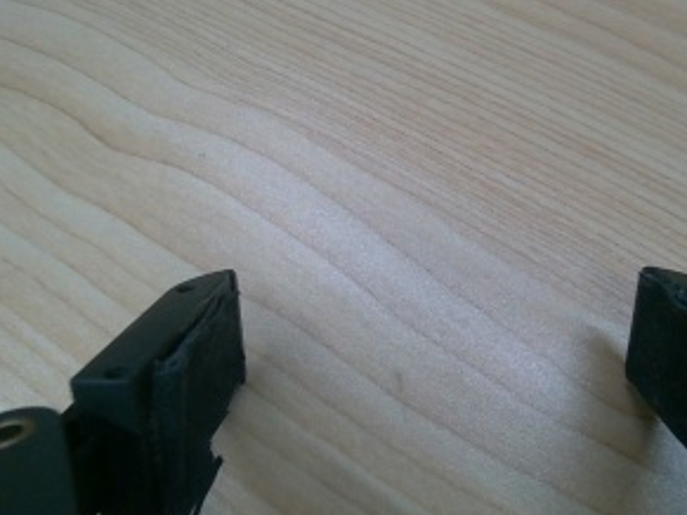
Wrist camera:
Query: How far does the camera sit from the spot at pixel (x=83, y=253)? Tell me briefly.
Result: Close to 122mm.
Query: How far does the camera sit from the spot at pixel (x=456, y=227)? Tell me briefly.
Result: Close to 118mm.
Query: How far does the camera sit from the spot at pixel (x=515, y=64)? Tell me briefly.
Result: Close to 143mm.
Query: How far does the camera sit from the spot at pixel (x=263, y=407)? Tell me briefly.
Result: Close to 102mm.
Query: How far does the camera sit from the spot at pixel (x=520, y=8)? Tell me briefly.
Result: Close to 155mm.
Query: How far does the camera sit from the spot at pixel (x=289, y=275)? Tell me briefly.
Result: Close to 115mm.
